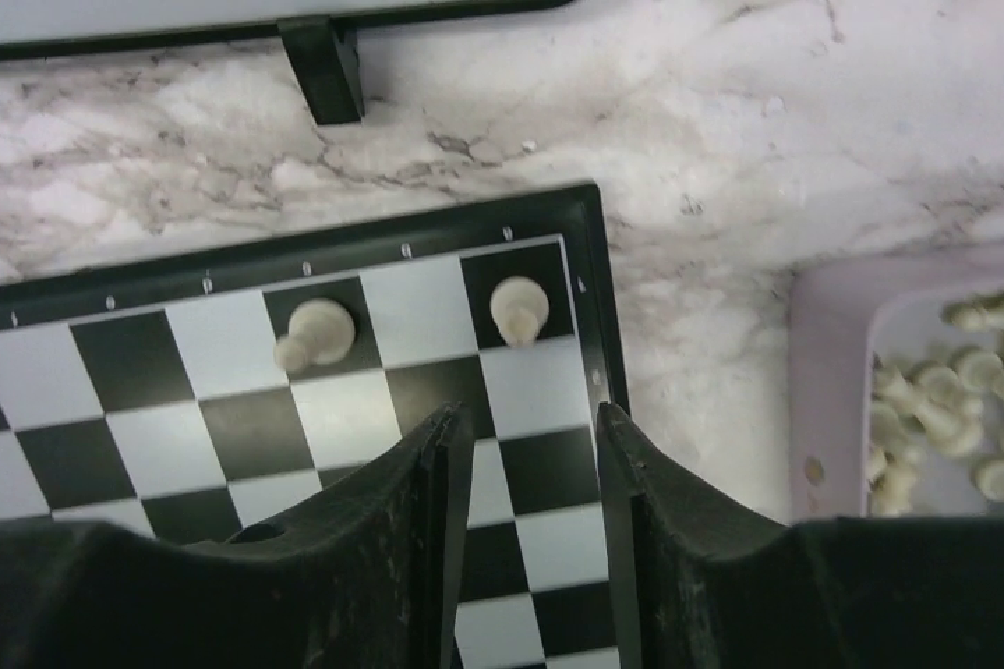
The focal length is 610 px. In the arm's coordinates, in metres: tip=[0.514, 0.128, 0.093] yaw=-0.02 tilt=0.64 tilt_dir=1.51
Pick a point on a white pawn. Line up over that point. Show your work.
White pawn: pixel (519, 305)
Going straight down, the gripper lands at: (533, 360)
Error right in the image ~ -0.004 m
Error up in the image ~ 0.020 m
Image right, in the arm's axes = (cos(yaw), sin(yaw)) = (cos(-0.02), sin(-0.02)) = (1.000, -0.020)
Image up, in the arm's axes = (-sin(yaw), cos(yaw)) = (0.020, 1.000)
Move = error right * image right + error up * image up = -0.004 * (1.000, -0.020) + 0.020 * (0.020, 1.000) = (-0.004, 0.020) m
Target = tip + move = (0.514, 0.128) + (-0.004, 0.020) = (0.510, 0.148) m
Length of the move = sqrt((-0.004)**2 + 0.020**2) = 0.02040 m
Lined up already (within 0.02 m)? 0.02040 >= 0.02, so no
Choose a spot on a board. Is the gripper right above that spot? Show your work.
Board: pixel (142, 425)
Going straight down, the gripper lands at: (533, 360)
Error right in the image ~ -0.132 m
Error up in the image ~ -0.021 m
Image right, in the arm's axes = (cos(yaw), sin(yaw)) = (cos(-0.02), sin(-0.02)) = (1.000, -0.020)
Image up, in the arm's axes = (-sin(yaw), cos(yaw)) = (0.020, 1.000)
Move = error right * image right + error up * image up = -0.132 * (1.000, -0.020) + (-0.021) * (0.020, 1.000) = (-0.132, -0.018) m
Target = tip + move = (0.514, 0.128) + (-0.132, -0.018) = (0.382, 0.110) m
Length of the move = sqrt((-0.132)**2 + (-0.018)**2) = 0.133 m
Lined up (within 0.02 m)? 0.133 >= 0.02, so no
